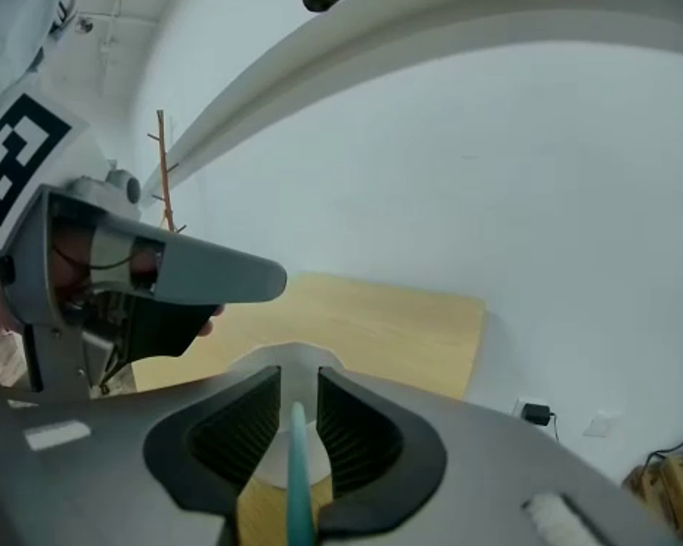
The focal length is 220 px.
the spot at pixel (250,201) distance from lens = 896 millimeters
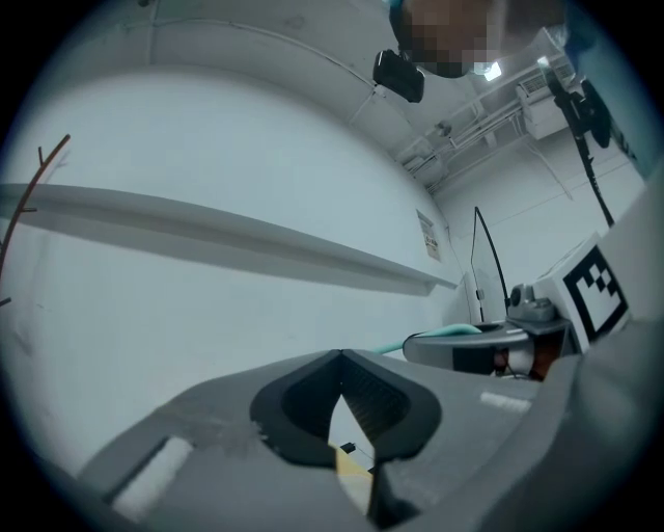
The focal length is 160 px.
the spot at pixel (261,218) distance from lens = 537 millimeters
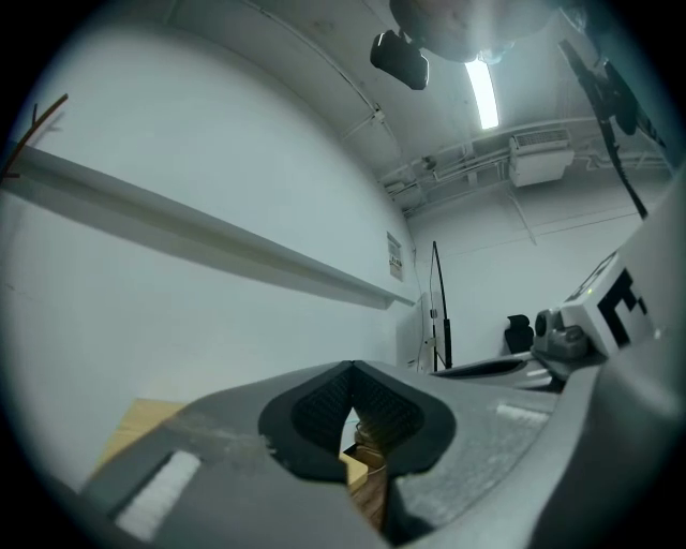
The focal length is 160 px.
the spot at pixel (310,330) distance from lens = 934 millimeters
